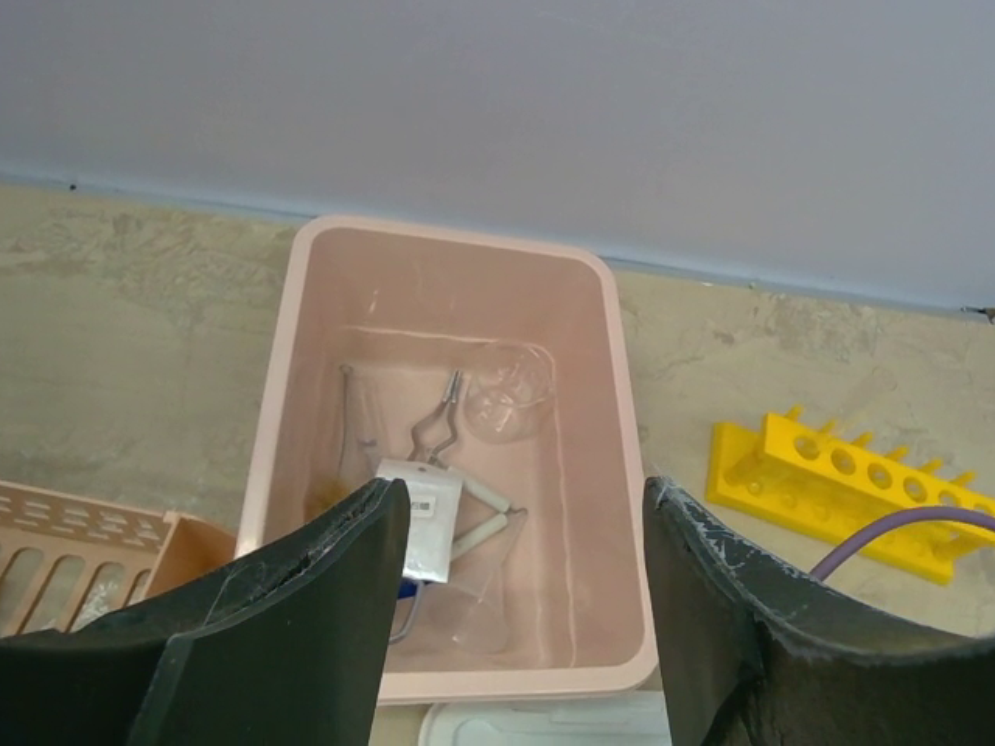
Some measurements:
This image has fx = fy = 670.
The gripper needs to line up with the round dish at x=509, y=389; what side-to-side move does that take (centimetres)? 3.3 centimetres to the left.
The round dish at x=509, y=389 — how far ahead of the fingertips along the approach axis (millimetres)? 285 millimetres.
